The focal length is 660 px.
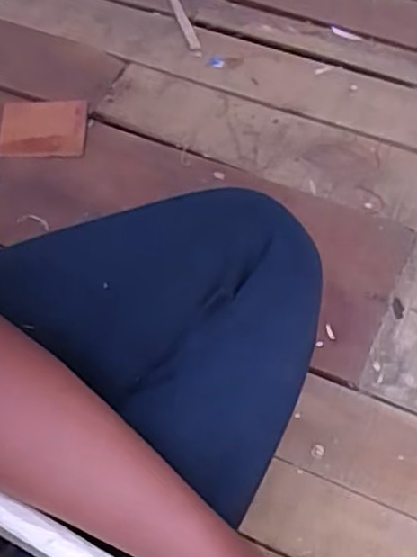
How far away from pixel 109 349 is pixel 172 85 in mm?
507

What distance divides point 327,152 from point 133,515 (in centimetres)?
53.2

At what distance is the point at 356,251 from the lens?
0.72 meters

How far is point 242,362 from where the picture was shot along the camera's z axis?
1.435 ft

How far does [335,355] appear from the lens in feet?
2.14

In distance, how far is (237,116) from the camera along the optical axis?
0.82 meters

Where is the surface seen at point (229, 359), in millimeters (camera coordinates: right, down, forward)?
(14, 53, 434)

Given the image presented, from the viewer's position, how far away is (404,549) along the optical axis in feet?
1.82

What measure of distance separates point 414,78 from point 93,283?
1.887 feet

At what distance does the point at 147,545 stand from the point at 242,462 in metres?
0.10

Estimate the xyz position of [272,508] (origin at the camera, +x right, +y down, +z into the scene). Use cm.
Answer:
(5.7, 20.3, 57.8)

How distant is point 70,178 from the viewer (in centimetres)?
77.9

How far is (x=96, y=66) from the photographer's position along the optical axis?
0.88 meters

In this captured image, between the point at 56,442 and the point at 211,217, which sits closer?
the point at 56,442

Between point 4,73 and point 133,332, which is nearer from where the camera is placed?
point 133,332

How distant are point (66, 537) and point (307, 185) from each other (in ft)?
1.64

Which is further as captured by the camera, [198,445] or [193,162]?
[193,162]

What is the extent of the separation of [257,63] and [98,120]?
21.6 cm

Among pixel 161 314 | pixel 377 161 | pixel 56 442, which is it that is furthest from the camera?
pixel 377 161

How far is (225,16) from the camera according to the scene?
0.92 meters

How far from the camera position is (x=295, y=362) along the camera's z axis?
1.513 ft

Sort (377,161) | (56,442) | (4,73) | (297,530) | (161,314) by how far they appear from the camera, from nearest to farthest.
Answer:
(56,442) → (161,314) → (297,530) → (377,161) → (4,73)

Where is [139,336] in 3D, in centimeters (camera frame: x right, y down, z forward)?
(-4.5, 3.8, 43.5)
